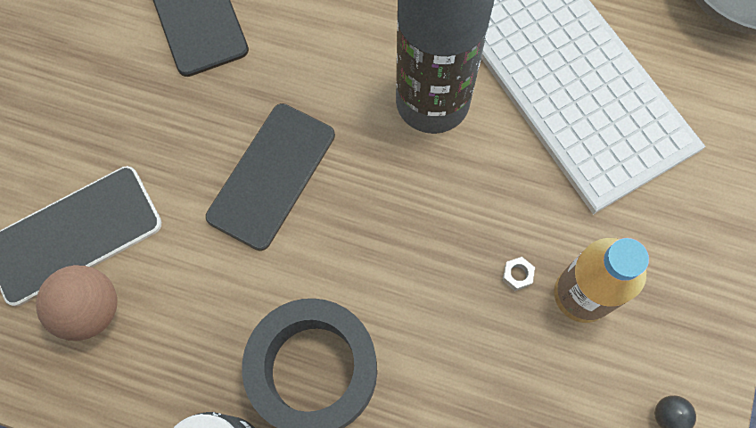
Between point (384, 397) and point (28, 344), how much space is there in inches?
13.01

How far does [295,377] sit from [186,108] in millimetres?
295

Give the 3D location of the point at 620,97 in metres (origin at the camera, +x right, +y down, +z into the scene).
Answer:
(0.241, -0.116, 0.716)

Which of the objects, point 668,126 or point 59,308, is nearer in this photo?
point 59,308

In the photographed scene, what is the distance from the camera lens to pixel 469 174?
0.708 meters

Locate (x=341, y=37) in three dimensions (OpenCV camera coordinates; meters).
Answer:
(-0.039, -0.186, 0.758)

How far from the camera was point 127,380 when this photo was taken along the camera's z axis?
0.651 m

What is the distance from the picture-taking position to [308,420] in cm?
59.2

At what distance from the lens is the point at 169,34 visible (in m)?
0.753

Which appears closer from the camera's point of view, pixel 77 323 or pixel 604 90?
pixel 77 323

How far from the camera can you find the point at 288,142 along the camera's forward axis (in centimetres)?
71.3

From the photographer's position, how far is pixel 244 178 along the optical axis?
70.1cm

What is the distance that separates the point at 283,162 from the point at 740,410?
47.4 cm

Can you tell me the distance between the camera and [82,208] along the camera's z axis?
69.5cm

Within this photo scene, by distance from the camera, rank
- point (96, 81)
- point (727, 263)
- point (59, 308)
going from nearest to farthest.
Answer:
point (59, 308), point (727, 263), point (96, 81)

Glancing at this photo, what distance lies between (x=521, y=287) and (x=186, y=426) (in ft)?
1.040

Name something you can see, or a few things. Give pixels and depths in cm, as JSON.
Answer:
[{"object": "bottle", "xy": [602, 279], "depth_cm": 56.2}]

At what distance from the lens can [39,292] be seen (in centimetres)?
62.0
